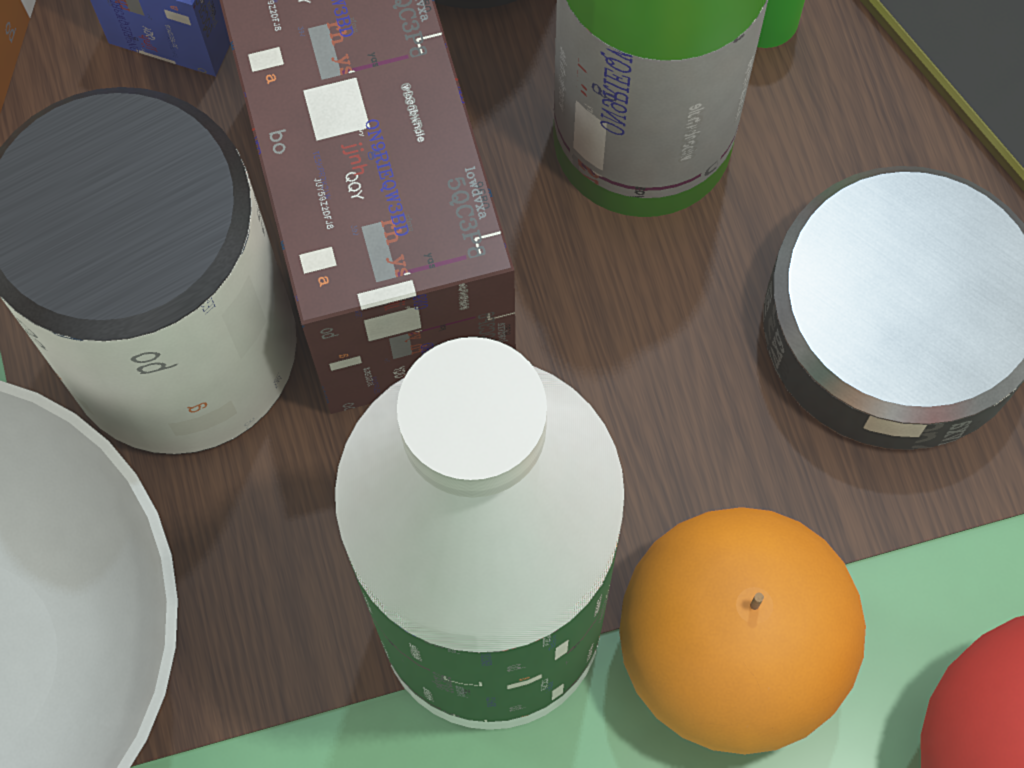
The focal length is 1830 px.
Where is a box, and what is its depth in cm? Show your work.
Location: (372, 185)
Opposite edges: (272, 207), (479, 155)
Size in the image = sqrt((479 - 272)^2 + (207 - 155)^2) = 213 px
Real size ≈ 6.0 cm
Distance = focal length * real size / size in the image = 1830 * 6.0 / 213 = 51.5 cm
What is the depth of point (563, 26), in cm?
52.5
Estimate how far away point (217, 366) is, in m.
0.518
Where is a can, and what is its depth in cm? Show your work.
Location: (144, 268)
Opposite edges: (13, 314), (265, 230)
Size in the image = sqrt((265 - 13)^2 + (314 - 230)^2) = 266 px
Real size ≈ 7.1 cm
Distance = focal length * real size / size in the image = 1830 * 7.1 / 266 = 48.8 cm
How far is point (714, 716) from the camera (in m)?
0.498
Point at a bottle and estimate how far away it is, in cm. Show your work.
Location: (483, 531)
Opposite edges: (358, 582), (622, 480)
Size in the image = sqrt((622 - 358)^2 + (582 - 480)^2) = 283 px
Real size ≈ 6.5 cm
Distance = focal length * real size / size in the image = 1830 * 6.5 / 283 = 42.0 cm
